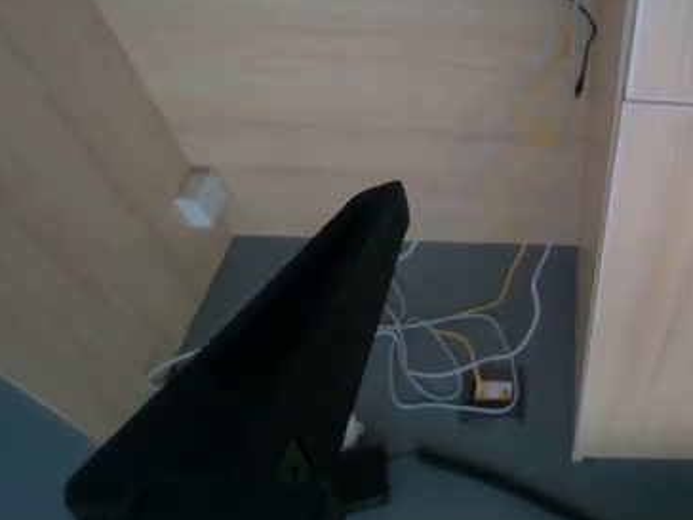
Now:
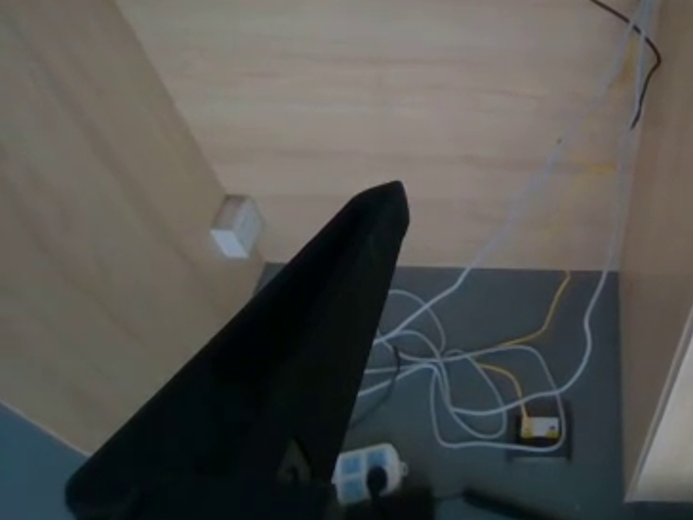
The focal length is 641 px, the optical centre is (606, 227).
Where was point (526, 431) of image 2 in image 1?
[480, 394]
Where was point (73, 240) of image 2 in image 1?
[32, 197]
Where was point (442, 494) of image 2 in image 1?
[396, 451]
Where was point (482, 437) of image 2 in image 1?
[437, 398]
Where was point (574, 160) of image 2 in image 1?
[525, 132]
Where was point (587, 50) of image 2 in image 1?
[530, 21]
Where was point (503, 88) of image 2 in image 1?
[452, 59]
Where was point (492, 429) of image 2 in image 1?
[446, 391]
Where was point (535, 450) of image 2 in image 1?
[489, 411]
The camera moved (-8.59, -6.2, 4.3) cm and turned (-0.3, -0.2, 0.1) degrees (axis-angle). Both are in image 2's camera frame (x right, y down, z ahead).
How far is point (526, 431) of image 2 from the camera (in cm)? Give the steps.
In image 1: (480, 394)
Lens distortion: small
Without the rotation = (480, 394) rotated by (0.3, 0.2, -0.1) degrees = (483, 391)
Parallax in x = 483 - 526 = -43 px
Pixels from centre = 483 - 606 = -123 px
Depth = (focal length · move right - pixels from centre · move ahead) / parallax = (641 · (-8.59) - (-123) · 4.3) / (-43) = (-5506.19 - (-528.9)) / (-43) = -4977.29 / (-43) = 115.8 cm
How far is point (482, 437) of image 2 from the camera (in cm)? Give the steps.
In image 1: (437, 398)
Lens distortion: small
Without the rotation = (437, 398) rotated by (0.3, 0.2, -0.1) degrees = (440, 395)
Parallax in x = 440 - 482 = -42 px
Pixels from centre = 440 - 606 = -166 px
Depth = (focal length · move right - pixels from centre · move ahead) / parallax = (641 · (-8.59) - (-166) · 4.3) / (-42) = (-5506.19 - (-713.8)) / (-42) = -4792.39 / (-42) = 114.1 cm
